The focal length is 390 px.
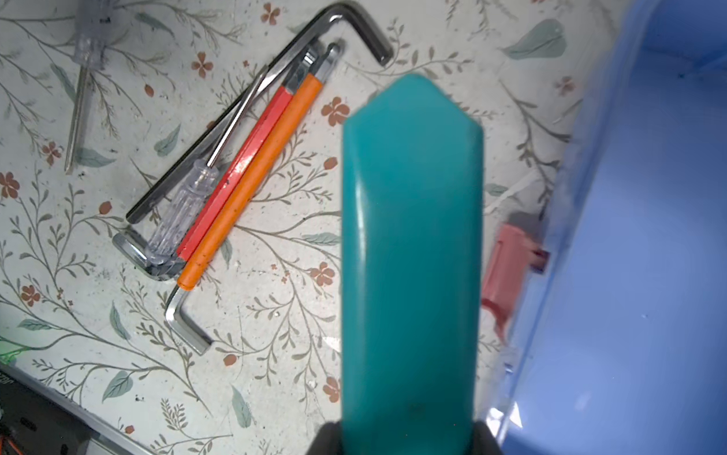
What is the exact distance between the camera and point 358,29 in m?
0.222

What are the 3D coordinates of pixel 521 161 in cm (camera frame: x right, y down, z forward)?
(9.1, -3.6, 21.2)

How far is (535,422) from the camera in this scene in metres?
0.226

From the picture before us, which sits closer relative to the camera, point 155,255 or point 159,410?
point 155,255

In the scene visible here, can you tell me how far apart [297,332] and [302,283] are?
3.2 cm

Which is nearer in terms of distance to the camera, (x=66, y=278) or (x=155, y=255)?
(x=155, y=255)

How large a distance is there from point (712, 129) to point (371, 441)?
228 millimetres

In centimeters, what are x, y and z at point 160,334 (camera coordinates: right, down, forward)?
(-14.3, 7.1, 29.7)

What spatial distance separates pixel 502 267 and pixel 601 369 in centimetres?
8.1

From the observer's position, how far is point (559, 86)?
7.94 inches

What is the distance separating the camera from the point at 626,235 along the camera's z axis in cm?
19.9

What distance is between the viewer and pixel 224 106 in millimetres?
261

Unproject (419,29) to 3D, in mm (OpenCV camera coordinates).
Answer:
(33, -107, 220)

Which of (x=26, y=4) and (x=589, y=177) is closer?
(x=589, y=177)

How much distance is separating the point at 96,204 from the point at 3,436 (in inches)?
7.50

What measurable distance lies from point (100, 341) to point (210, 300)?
0.099 meters

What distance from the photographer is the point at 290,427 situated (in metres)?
0.277

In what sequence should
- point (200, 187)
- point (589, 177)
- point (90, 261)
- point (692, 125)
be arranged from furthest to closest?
point (90, 261)
point (200, 187)
point (692, 125)
point (589, 177)

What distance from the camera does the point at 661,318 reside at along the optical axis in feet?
0.654

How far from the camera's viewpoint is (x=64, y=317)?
0.319 m

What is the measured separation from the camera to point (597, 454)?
0.716 ft

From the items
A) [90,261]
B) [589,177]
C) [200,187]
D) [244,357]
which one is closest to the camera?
[589,177]

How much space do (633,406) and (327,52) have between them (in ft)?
0.859
